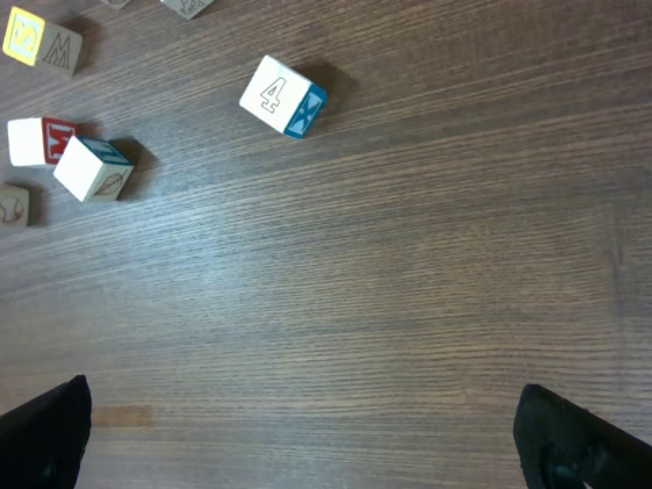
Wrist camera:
[request] camera to the spot at pixel column 284, row 344 distance pls
[inches]
[reply] 10.7 inches
[request] camera to the spot at pixel column 548, row 203 distance pls
[inches]
[reply] 8.9 inches
[request] camera to the spot at pixel column 582, row 78 distance pls
[inches]
[reply] 8.5 inches
